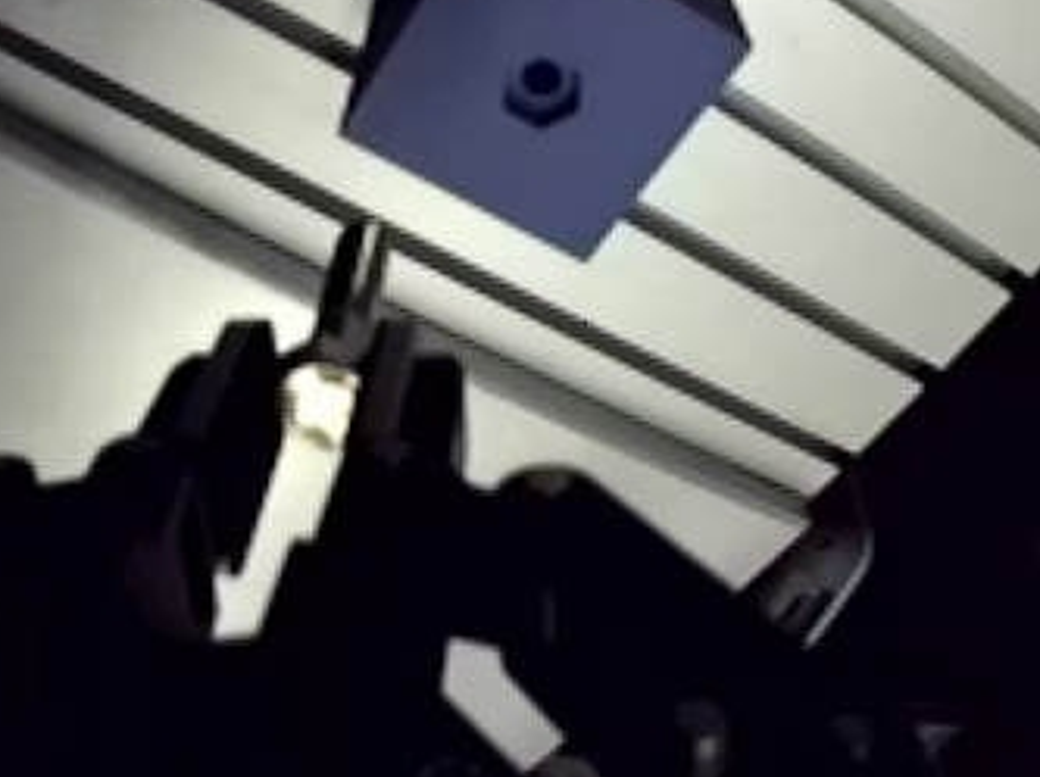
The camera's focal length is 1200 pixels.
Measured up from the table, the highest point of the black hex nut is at 7 centimeters.
